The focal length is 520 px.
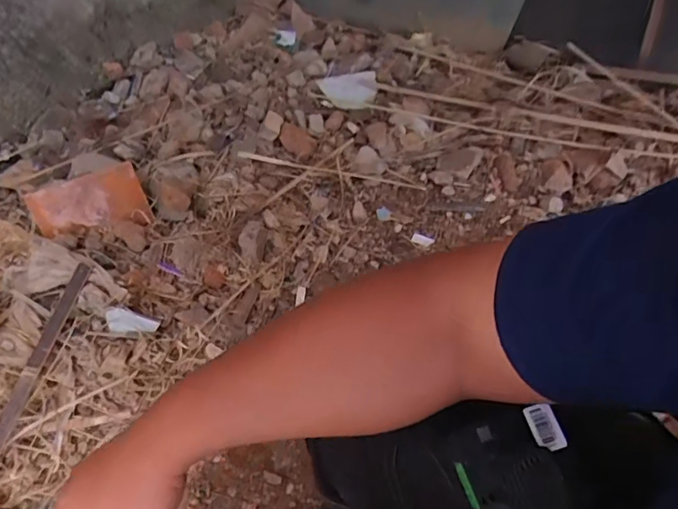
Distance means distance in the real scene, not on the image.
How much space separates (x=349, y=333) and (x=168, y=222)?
0.775 m

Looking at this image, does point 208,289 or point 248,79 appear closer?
point 208,289

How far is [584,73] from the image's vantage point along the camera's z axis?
1.284 meters

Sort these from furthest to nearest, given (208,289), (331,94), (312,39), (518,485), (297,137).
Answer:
(312,39), (331,94), (297,137), (208,289), (518,485)

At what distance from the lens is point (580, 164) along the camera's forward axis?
113.3 centimetres

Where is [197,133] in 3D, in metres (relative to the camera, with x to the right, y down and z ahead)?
(-0.337, -0.288, 1.218)

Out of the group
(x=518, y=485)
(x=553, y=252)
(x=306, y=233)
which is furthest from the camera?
(x=306, y=233)

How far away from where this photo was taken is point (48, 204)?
936 mm

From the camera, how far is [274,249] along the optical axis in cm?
101.1

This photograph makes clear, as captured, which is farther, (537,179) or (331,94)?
(331,94)

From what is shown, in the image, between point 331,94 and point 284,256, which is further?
point 331,94

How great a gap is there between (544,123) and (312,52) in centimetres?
65.0

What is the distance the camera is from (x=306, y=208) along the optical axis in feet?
3.578

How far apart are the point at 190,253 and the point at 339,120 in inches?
20.24

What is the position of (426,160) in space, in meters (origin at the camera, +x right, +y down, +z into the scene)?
(0.194, -0.211, 1.179)

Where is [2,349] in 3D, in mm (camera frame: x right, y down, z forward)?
(-539, 152, 801)

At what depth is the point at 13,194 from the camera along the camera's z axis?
42.24 inches

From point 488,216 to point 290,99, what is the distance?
1.893 ft

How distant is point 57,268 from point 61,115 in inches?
22.14

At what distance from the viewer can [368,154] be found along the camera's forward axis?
1168 mm

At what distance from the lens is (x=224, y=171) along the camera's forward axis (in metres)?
1.111

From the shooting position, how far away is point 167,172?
1013mm

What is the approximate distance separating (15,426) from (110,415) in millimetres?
131
